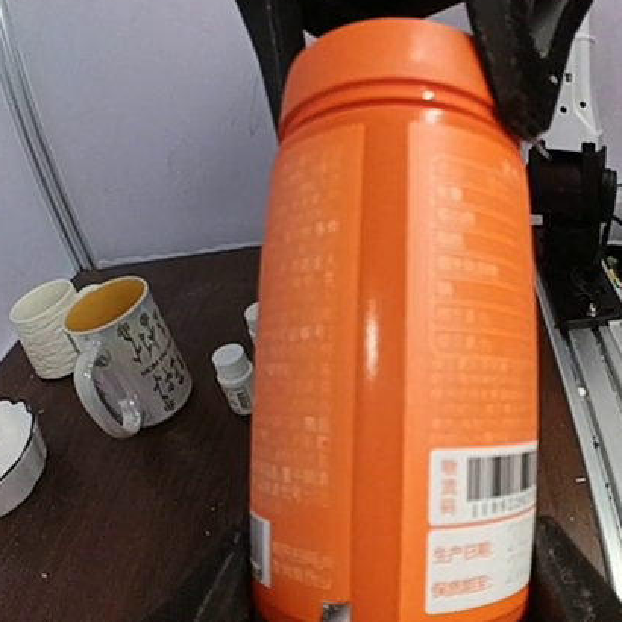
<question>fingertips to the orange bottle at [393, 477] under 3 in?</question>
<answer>Yep.</answer>
